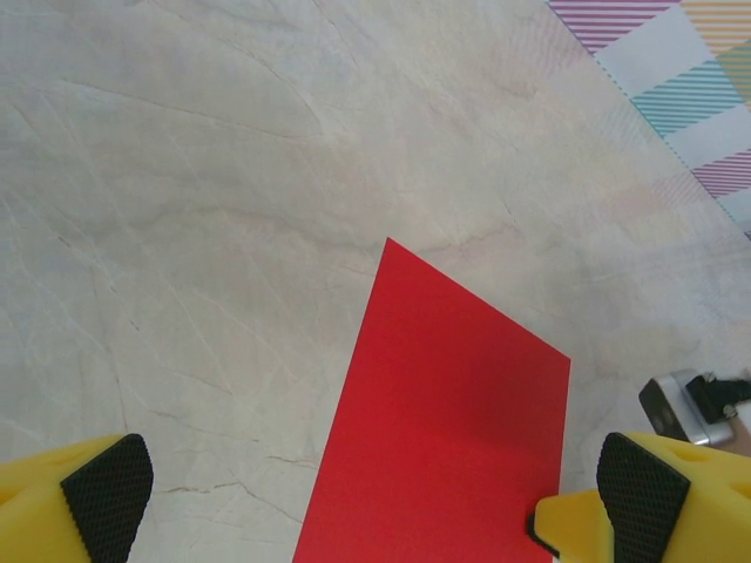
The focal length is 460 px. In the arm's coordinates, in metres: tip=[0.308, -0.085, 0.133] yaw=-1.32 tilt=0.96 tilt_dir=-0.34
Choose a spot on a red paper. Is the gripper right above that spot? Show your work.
Red paper: pixel (441, 456)
Going straight down, the gripper lands at: (187, 439)
Offset right in the picture: about 0.139 m
Offset up in the picture: about -0.012 m
Picture right, in the arm's axes = (cos(yaw), sin(yaw)) = (cos(-1.32), sin(-1.32)) = (0.248, -0.969)
Picture up, in the arm's axes = (-sin(yaw), cos(yaw)) = (0.969, 0.248)
Move = offset right * picture right + offset up * picture up = 0.139 * (0.248, -0.969) + (-0.012) * (0.969, 0.248) = (0.023, -0.138) m
Goal = tip + move = (0.308, -0.085) + (0.023, -0.138) = (0.331, -0.223) m
Length of the move = sqrt(0.023^2 + (-0.138)^2) = 0.140 m
Lined up (within 0.02 m)? 0.140 >= 0.02, so no
